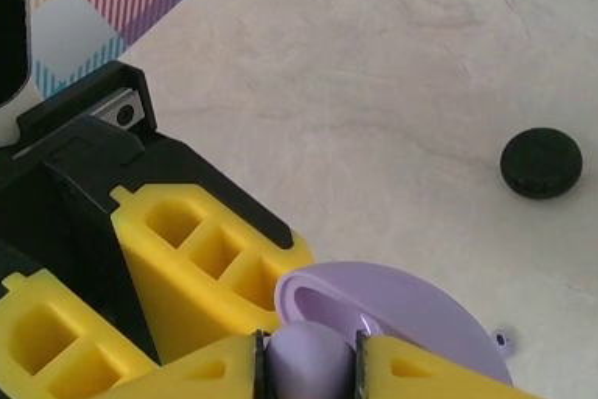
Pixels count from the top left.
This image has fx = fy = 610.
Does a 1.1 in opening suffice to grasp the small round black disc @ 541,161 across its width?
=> no
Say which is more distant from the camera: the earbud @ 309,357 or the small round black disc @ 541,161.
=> Probably the small round black disc.
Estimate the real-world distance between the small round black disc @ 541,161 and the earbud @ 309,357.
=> It's about 339 mm.
